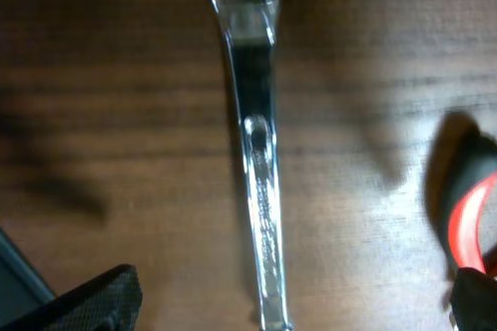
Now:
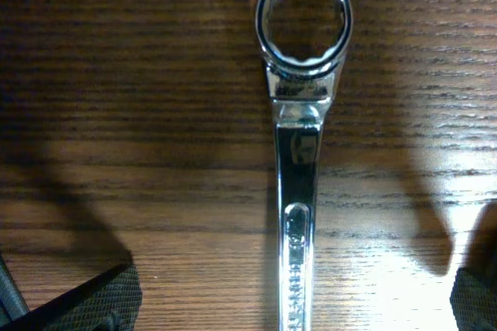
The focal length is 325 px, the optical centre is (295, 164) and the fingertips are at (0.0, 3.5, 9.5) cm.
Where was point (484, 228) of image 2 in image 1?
[442, 136]
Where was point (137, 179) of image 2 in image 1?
[95, 108]
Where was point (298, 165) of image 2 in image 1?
[254, 79]
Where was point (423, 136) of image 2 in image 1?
[379, 43]
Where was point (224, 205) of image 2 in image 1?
[186, 129]
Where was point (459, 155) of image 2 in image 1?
[417, 62]
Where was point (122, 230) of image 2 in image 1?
[90, 161]
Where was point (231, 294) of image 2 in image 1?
[205, 217]
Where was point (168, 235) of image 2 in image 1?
[137, 163]
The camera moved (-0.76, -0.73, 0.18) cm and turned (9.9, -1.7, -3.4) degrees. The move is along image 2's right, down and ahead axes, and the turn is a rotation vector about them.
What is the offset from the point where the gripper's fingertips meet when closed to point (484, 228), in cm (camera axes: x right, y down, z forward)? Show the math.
In image 1: (442, 136)
Lens distortion: small
With the camera's turn undone = (442, 136) rotated by (-9.9, 1.7, 3.4) degrees = (454, 201)
Shift in x = 454 - 484 = -30 px
Pixels from centre = 454 - 295 = 159 px
Depth = (focal length · move right - pixels from centre · move ahead) / shift = (325 · (-0.76) - 159 · 0.18) / (-30) = (-247 - 28.62) / (-30) = -275.62 / (-30) = 9.2 cm
Right of the camera = (x - centre x) · depth / focal length = (484 - 295) · 9.2 / 325 = 5.4 cm
Down from the camera = (y - centre y) · depth / focal length = (228 - 164) · 9.2 / 325 = 1.8 cm
Offset = (right, down, depth) - fingertips = (5.4, 1.8, 9.2) - (0.0, 3.5, 9.5) = (5.4, -1.7, -0.3) cm
Would the fingertips close on that exact spot? no
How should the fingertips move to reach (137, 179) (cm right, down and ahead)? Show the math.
In image 1: (95, 108)
Lens distortion: small
With the camera's turn undone = (95, 108) rotated by (-9.9, 1.7, 3.4) degrees = (113, 154)
Shift in y = 154 - 179 = -25 px
Pixels from centre = 154 - 164 = -10 px
Depth = (focal length · move down - pixels from centre · move ahead) / shift = (325 · (-0.73) - (-10) · 0.18) / (-25) = (-237.25 - (-1.8)) / (-25) = -235.45 / (-25) = 9.4 cm
Right of the camera = (x - centre x) · depth / focal length = (137 - 295) · 9.4 / 325 = -4.6 cm
Down from the camera = (y - centre y) · depth / focal length = (179 - 164) · 9.4 / 325 = 0.4 cm
Offset = (right, down, depth) - fingertips = (-4.6, 0.4, 9.4) - (0.0, 3.5, 9.5) = (-4.6, -3.1, -0.1) cm
Would the fingertips close on that exact spot? no
